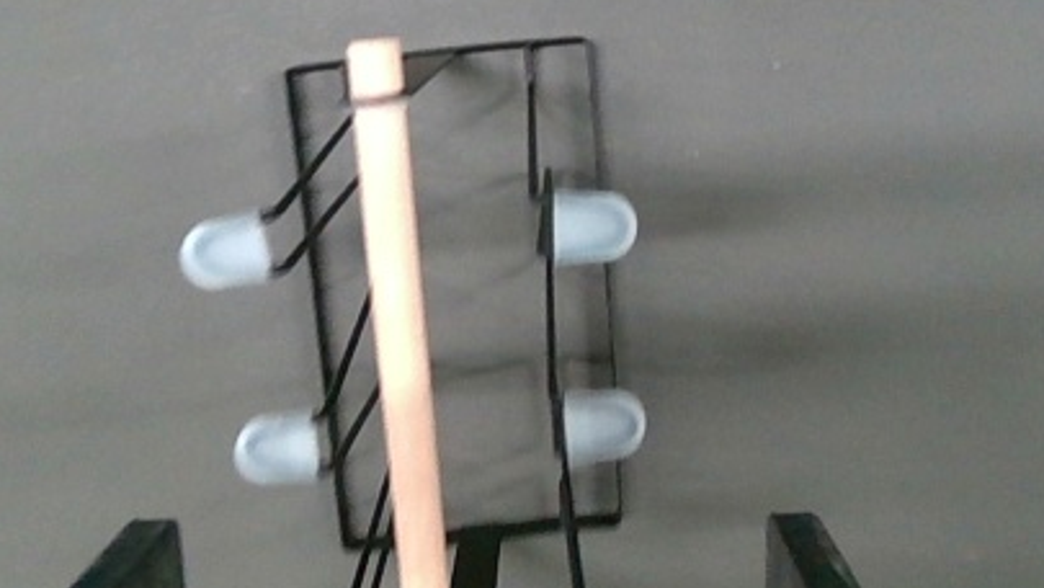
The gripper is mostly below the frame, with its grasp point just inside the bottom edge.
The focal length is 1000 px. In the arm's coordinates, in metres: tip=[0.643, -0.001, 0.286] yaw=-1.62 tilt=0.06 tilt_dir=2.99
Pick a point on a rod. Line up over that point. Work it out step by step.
Rod: pixel (398, 403)
Going straight down, the gripper lands at: (523, 246)
Gap right in the image ≈ -0.027 m
Gap up in the image ≈ -0.002 m
Image right, in the arm's axes = (cos(yaw), sin(yaw)) = (cos(-1.62), sin(-1.62)) = (-0.049, -0.999)
Image up, in the arm's axes = (-sin(yaw), cos(yaw)) = (0.999, -0.049)
Move = gap right * image right + gap up * image up = -0.027 * (-0.049, -0.999) + (-0.002) * (0.999, -0.049) = (-0.001, 0.027) m
Goal = tip + move = (0.643, -0.001) + (-0.001, 0.027) = (0.642, 0.026) m
Distance to move = sqrt((-0.001)^2 + 0.027^2) = 0.027 m
Already lined up (within 0.02 m)? 0.027 >= 0.02, so no
